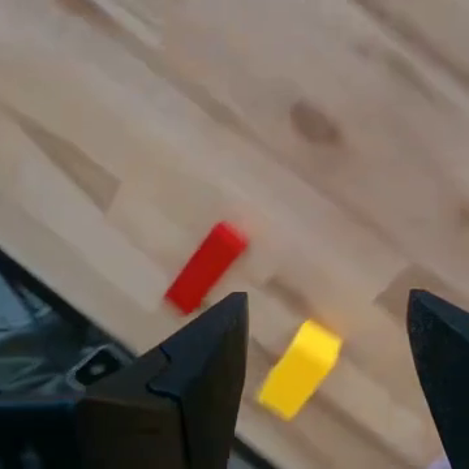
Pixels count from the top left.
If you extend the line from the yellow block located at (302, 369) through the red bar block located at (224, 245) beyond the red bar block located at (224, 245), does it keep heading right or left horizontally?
Left
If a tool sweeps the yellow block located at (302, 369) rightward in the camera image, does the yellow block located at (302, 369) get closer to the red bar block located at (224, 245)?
No
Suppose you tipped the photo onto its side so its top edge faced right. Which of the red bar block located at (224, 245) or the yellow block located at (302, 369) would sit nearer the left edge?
The yellow block
